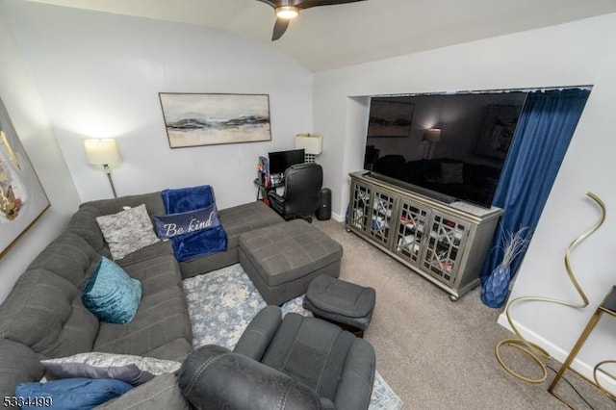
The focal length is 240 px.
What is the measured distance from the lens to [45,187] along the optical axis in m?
2.04

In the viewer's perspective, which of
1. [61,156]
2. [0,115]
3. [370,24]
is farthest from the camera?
[61,156]

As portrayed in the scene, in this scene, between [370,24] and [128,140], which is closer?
[370,24]

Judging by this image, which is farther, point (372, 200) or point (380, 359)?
point (372, 200)

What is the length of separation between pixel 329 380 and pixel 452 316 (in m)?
1.41

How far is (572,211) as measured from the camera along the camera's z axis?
58.7 inches

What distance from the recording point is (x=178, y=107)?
287 cm

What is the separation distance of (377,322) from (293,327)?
0.88 metres

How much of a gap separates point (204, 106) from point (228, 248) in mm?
1841

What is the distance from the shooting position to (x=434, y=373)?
162cm

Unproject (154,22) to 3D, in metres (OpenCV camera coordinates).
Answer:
(-1.63, -1.94, 2.53)

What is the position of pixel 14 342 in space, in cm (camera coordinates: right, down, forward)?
(-127, 59, 103)

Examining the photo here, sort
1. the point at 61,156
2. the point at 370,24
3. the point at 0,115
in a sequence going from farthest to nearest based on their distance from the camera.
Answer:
the point at 61,156 → the point at 370,24 → the point at 0,115

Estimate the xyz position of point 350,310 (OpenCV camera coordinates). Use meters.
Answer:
(0.30, 0.73, 1.64)

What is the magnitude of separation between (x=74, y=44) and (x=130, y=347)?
280cm

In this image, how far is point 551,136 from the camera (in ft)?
6.00

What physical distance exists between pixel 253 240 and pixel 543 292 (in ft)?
7.71

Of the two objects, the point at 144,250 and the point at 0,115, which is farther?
the point at 144,250

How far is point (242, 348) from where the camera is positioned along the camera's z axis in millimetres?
1279

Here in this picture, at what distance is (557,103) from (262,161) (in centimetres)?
311

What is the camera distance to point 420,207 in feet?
7.68

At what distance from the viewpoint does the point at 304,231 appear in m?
2.51

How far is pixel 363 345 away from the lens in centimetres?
133
